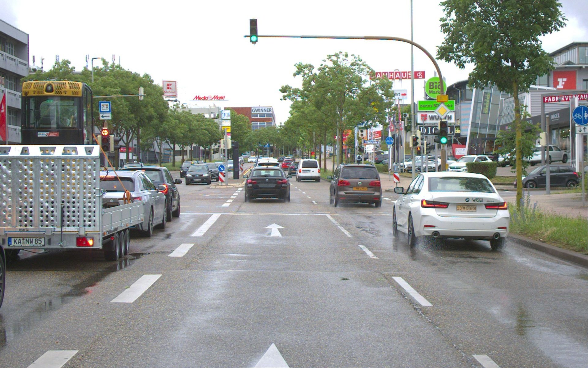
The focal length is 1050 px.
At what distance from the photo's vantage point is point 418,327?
10156 mm

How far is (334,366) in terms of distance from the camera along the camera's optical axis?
323 inches

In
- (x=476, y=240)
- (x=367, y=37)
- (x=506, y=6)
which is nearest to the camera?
(x=476, y=240)

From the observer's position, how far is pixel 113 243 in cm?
1496

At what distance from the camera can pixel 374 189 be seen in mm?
37796

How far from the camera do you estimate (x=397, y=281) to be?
13962 millimetres

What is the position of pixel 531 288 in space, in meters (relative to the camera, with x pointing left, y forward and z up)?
(-3.05, 13.39, -1.37)

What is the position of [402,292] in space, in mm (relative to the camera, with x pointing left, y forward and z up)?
(-1353, 12857, -1363)

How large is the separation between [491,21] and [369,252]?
866 centimetres

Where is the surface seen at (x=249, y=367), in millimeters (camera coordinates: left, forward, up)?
(328, 8083, -1431)

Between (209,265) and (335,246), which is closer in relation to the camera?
(209,265)

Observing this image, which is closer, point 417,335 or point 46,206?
point 417,335

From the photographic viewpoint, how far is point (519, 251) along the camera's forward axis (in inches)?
730

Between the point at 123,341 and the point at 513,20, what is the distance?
1734 centimetres

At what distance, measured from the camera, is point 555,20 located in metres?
25.5

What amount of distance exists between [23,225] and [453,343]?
773 cm

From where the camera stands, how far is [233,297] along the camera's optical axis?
12.2m

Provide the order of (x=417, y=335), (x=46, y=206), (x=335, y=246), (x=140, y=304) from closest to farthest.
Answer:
1. (x=417, y=335)
2. (x=140, y=304)
3. (x=46, y=206)
4. (x=335, y=246)

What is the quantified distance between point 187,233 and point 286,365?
15.6 meters

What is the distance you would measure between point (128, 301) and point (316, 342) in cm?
333

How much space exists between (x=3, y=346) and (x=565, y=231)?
548 inches

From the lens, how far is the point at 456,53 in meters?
26.2

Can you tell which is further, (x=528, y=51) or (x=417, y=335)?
(x=528, y=51)
